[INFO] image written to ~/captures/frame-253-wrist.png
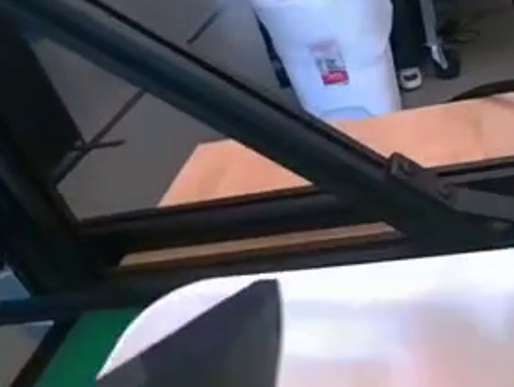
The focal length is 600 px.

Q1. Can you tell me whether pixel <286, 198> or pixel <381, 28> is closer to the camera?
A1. pixel <286, 198>

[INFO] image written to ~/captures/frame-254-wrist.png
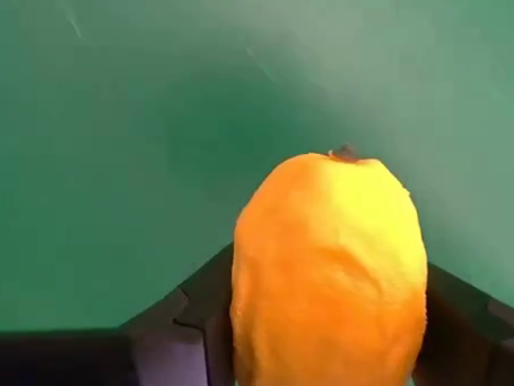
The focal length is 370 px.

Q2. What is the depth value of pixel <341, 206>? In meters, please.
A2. 0.07

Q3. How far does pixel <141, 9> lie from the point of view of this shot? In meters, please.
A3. 0.15

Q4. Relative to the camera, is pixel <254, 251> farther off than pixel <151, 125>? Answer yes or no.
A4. no

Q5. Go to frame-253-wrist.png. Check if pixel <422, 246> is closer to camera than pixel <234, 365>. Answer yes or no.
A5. no

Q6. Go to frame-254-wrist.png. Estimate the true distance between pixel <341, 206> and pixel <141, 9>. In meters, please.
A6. 0.13

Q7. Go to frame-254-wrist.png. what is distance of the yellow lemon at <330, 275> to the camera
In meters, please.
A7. 0.06

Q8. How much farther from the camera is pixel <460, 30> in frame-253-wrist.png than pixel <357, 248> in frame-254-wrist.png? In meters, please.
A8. 2.52

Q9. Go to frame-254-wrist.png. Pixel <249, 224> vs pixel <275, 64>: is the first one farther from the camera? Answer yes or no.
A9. no

